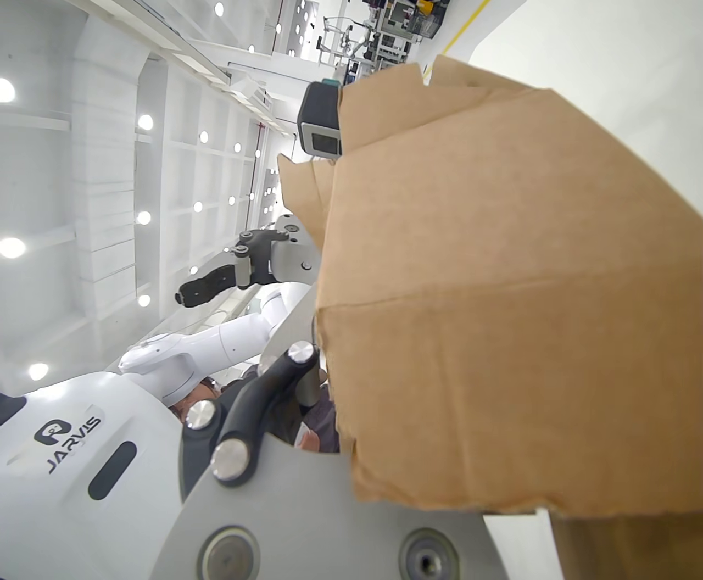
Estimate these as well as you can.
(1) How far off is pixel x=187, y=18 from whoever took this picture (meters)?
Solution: Approximately 3.711 meters.
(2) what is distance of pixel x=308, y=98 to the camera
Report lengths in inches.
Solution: Approximately 6.0 inches.
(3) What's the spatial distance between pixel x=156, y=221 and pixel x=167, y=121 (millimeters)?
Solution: Approximately 1832 millimeters.
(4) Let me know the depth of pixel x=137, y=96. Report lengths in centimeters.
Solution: Approximately 420.1 centimeters.
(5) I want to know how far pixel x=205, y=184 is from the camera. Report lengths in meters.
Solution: Approximately 5.746 meters.
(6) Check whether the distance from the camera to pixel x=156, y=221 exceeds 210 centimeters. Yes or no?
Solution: Yes.
